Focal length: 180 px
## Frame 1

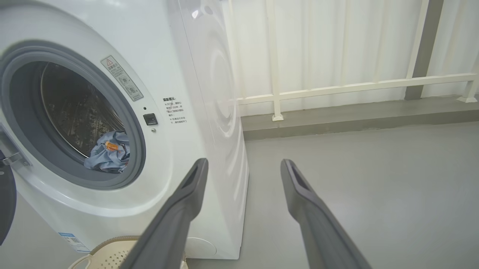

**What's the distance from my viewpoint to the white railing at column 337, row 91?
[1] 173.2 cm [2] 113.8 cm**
2

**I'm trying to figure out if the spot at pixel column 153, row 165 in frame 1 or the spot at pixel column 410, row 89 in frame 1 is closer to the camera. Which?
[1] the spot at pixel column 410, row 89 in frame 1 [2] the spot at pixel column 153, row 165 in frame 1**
2

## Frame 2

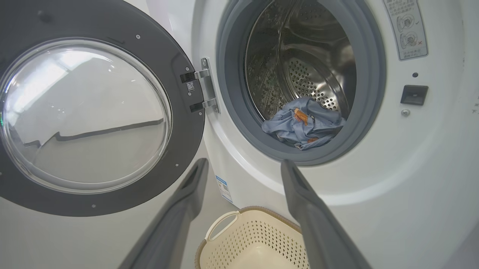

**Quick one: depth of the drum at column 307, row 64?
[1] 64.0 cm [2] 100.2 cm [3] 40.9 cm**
1

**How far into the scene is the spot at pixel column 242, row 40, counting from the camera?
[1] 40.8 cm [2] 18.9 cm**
1

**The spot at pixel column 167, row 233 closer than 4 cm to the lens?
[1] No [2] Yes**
1

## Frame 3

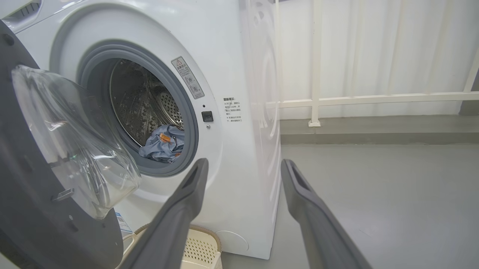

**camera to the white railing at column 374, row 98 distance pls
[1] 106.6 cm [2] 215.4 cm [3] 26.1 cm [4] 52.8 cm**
1

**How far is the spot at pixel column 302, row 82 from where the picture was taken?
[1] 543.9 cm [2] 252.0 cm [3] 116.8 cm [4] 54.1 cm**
3

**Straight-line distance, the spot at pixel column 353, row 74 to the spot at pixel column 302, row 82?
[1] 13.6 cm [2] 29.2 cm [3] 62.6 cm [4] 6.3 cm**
2

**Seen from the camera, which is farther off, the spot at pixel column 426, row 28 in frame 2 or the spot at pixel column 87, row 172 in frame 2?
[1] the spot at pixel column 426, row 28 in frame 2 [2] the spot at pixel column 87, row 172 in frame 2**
2

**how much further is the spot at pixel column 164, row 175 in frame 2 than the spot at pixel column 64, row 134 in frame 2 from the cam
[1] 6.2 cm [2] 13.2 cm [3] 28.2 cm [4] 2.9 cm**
2

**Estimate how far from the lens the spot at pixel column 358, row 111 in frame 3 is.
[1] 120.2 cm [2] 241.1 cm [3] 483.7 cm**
1

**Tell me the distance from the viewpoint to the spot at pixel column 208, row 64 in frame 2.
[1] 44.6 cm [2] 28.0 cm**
1

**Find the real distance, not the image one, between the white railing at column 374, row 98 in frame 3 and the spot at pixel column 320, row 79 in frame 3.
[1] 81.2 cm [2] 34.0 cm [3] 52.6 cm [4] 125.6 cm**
2

